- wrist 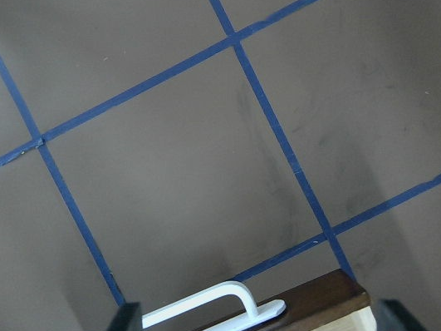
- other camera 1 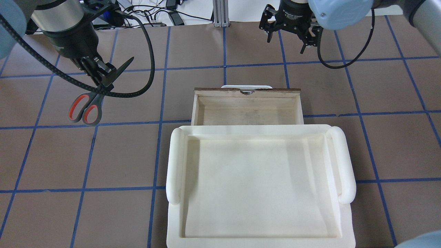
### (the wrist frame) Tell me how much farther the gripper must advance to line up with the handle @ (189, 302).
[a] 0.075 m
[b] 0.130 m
b

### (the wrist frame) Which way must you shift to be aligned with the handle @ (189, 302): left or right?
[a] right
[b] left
b

